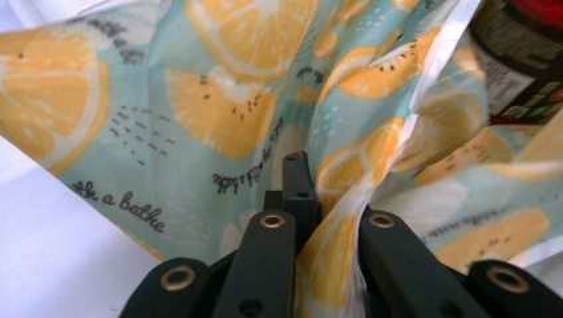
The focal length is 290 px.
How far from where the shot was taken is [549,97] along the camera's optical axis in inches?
5.65

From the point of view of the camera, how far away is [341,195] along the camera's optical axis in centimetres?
8.1

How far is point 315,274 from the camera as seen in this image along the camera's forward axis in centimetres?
7.3

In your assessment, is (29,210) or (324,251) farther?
(29,210)

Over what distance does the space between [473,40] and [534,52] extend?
0.092ft

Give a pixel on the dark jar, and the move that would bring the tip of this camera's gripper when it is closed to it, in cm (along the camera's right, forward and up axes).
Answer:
[525,60], offset (10.4, 2.0, 5.4)

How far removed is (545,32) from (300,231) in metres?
0.14

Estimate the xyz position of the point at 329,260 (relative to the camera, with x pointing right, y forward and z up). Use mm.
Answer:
(12, 71, -25)

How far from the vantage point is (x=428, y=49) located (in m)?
0.09

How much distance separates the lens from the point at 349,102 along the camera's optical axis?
89mm

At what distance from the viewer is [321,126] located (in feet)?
0.29

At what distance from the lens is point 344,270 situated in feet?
0.22

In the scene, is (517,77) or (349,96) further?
(517,77)

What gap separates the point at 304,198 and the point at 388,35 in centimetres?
6.4

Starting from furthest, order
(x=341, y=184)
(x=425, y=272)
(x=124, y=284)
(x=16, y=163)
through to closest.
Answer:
(x=16, y=163)
(x=124, y=284)
(x=341, y=184)
(x=425, y=272)

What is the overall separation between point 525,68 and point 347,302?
0.14 m

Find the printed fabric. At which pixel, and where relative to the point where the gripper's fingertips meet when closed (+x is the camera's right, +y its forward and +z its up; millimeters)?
(345, 199), offset (7, -37, -3)

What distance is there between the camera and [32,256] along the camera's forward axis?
0.416 feet

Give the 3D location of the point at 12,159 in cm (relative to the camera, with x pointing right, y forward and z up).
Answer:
(-14.0, 14.9, 0.0)
